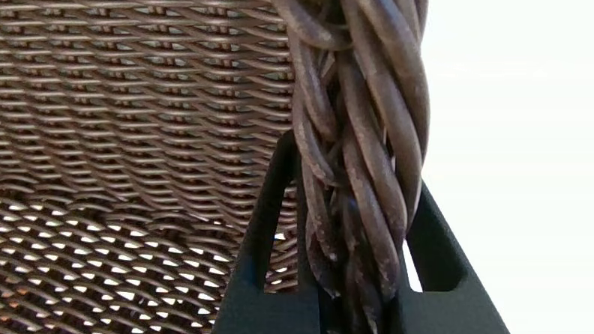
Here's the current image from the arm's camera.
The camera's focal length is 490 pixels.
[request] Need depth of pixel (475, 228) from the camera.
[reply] 10.0 in
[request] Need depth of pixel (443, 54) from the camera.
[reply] 8.2 in
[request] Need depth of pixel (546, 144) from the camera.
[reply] 8.7 in
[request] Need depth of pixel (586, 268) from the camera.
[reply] 9.8 in
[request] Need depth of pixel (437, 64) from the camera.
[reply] 8.3 in
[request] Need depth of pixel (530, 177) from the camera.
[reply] 9.1 in
